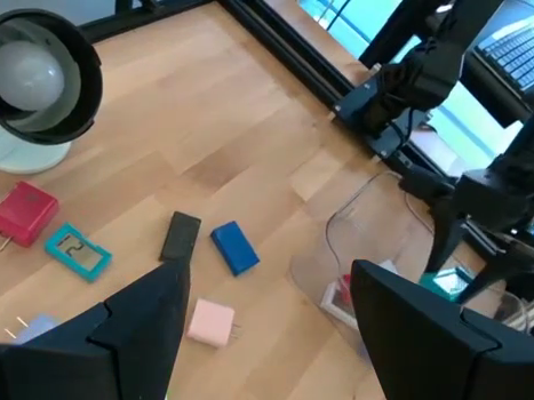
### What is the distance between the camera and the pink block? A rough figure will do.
16 inches

